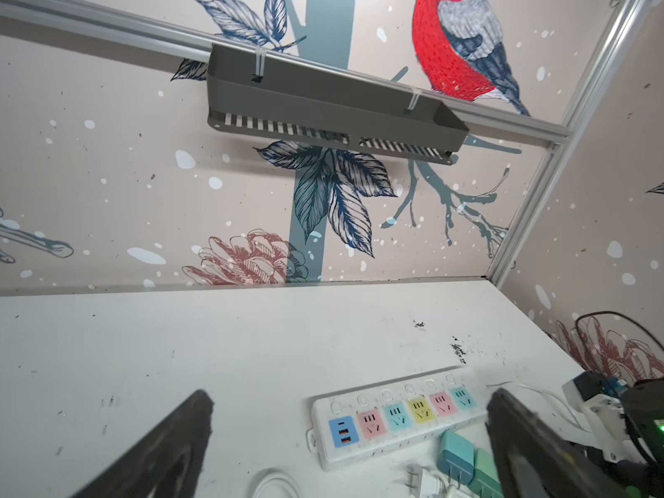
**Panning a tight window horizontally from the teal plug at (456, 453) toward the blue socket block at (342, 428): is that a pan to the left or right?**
Left

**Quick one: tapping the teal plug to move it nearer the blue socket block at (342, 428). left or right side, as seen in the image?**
Right

